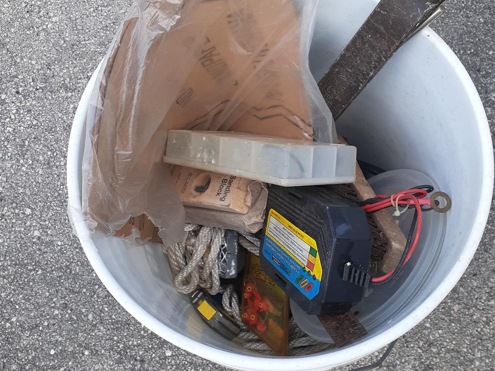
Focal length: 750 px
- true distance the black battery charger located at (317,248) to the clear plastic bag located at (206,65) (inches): 6.5
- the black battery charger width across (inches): 3.3
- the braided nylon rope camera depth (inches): 24.7
